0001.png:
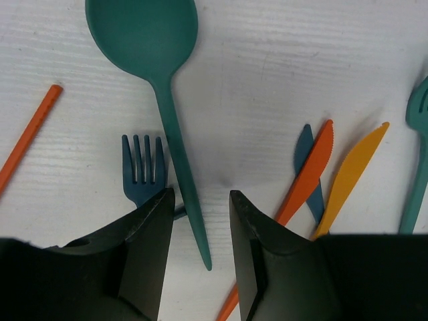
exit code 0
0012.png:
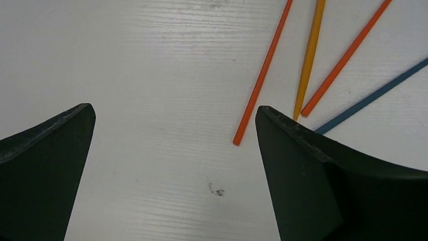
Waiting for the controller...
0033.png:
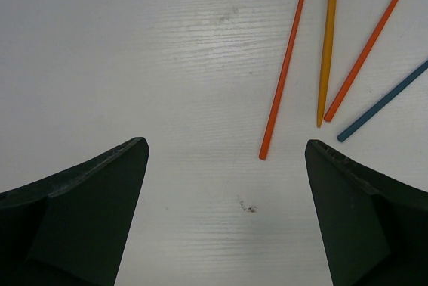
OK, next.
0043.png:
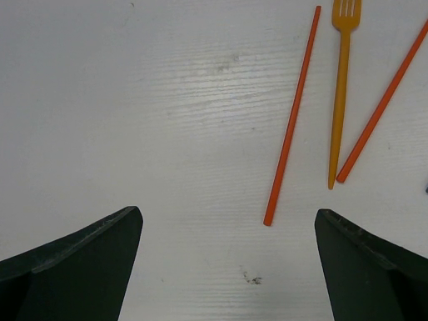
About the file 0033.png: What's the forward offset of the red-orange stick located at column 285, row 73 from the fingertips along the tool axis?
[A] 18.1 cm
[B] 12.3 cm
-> B
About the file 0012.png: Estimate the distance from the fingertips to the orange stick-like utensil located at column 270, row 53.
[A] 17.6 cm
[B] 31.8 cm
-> A
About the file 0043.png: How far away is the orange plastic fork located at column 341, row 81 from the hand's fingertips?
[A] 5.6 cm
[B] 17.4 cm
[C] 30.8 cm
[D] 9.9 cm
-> B
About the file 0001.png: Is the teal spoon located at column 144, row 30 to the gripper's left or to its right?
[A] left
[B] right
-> A
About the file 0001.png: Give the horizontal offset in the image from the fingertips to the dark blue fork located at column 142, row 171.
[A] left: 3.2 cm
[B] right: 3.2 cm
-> A
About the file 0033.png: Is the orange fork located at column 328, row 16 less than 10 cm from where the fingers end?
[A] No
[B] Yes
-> A
